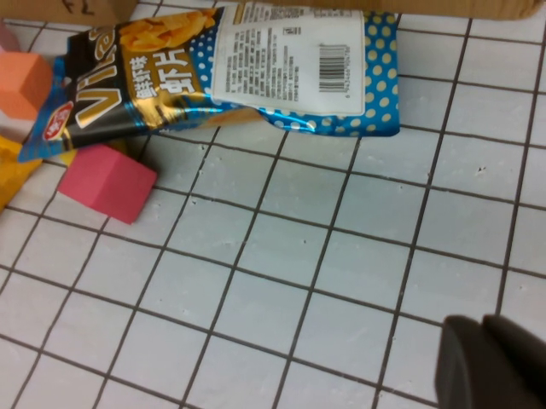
The scene depth at the orange block at (26,72) is 35.6 centimetres.
Edge to edge, the pink cube at (103,179) spans 4.6 centimetres.
